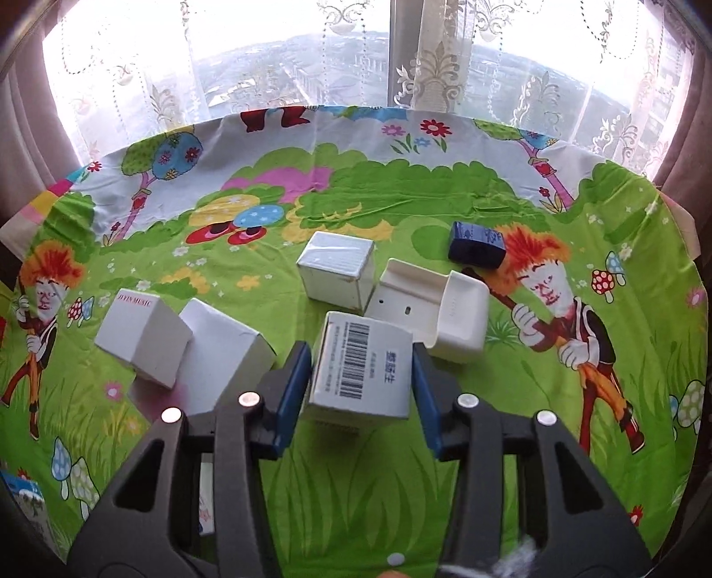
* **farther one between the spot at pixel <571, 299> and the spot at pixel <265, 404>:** the spot at pixel <571, 299>
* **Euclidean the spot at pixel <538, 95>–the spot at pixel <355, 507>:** 21.6 in
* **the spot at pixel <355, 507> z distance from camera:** 4.4 in
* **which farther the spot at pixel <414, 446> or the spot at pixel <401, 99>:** the spot at pixel <401, 99>
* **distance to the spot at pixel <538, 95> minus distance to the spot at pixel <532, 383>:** 5.7 in
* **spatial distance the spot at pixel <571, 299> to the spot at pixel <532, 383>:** 4.0 in
